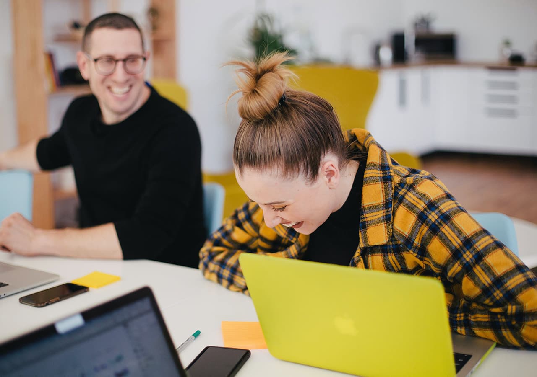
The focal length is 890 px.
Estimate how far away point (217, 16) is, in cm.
429.2
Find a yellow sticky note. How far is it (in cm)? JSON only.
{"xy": [96, 279], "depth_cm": 181.0}
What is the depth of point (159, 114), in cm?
217.4
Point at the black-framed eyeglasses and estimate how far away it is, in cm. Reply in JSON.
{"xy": [112, 63], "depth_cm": 217.6}
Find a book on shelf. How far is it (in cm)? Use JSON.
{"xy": [51, 72], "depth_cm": 343.9}
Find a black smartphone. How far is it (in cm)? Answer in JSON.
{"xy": [53, 295], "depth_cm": 172.0}
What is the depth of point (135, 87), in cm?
217.9
